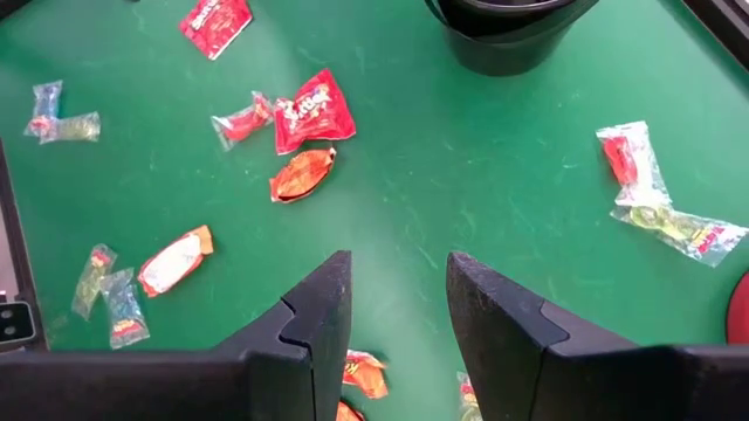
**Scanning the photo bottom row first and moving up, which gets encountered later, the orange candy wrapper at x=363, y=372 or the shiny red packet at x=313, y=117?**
the shiny red packet

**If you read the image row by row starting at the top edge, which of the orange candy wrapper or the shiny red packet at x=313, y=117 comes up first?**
the shiny red packet

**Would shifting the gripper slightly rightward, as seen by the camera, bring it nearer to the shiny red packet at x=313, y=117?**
no

